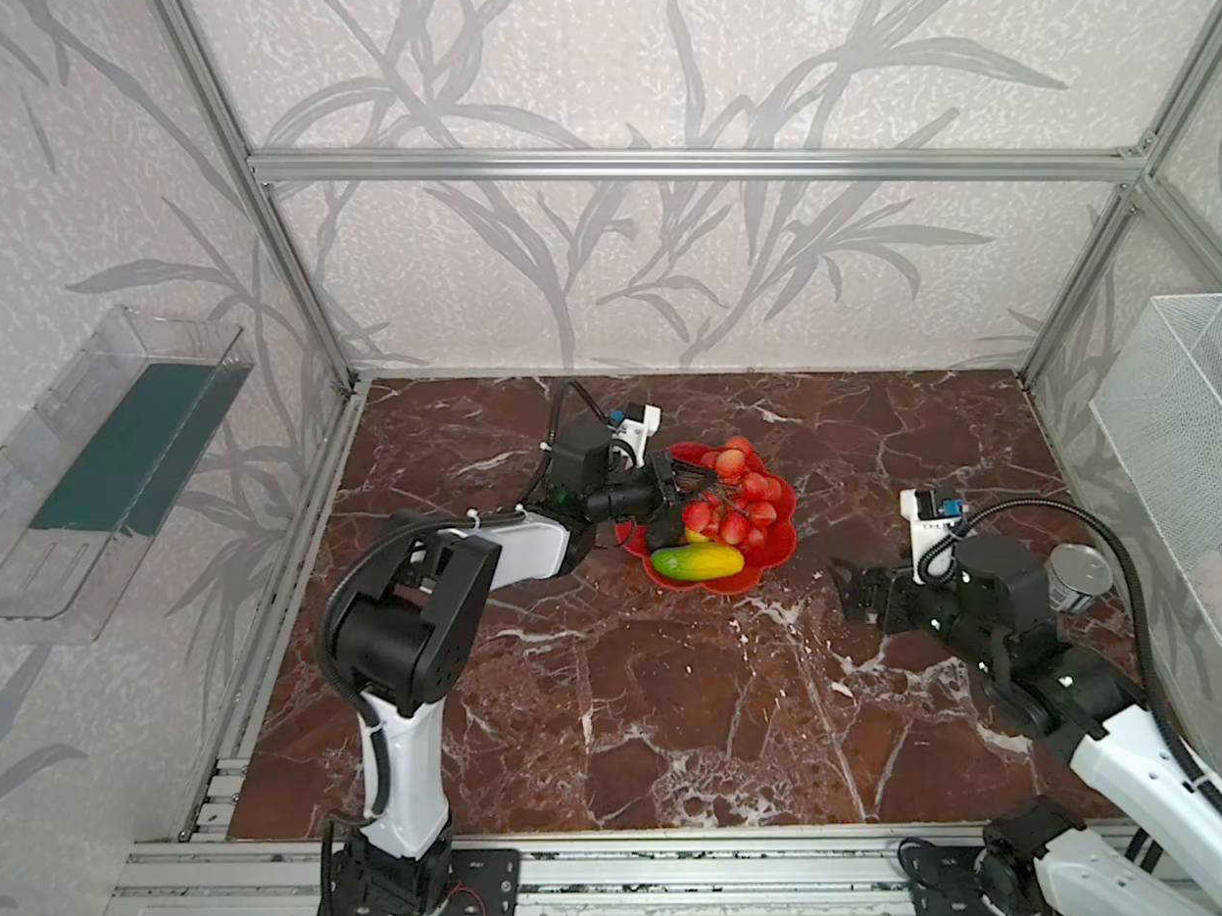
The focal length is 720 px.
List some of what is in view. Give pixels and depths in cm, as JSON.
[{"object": "metal tin can", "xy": [1075, 571], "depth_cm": 94.0}]
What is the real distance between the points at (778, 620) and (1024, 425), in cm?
55.4
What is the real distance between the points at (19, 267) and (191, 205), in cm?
27.3
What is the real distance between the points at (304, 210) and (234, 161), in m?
0.11
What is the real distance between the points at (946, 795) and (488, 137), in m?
0.98
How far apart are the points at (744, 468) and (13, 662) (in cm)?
75.9
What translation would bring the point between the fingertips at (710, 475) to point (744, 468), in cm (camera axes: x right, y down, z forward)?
4.3, -0.9, -0.1
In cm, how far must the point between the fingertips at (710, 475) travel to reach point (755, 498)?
6.3
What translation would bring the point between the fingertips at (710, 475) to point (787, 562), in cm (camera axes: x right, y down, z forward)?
10.4, 11.8, 3.5
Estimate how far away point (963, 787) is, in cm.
82.7
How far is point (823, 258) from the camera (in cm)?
111.6
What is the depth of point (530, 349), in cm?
124.5
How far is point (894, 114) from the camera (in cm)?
94.0
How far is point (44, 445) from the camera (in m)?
0.67
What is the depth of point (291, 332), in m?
1.12
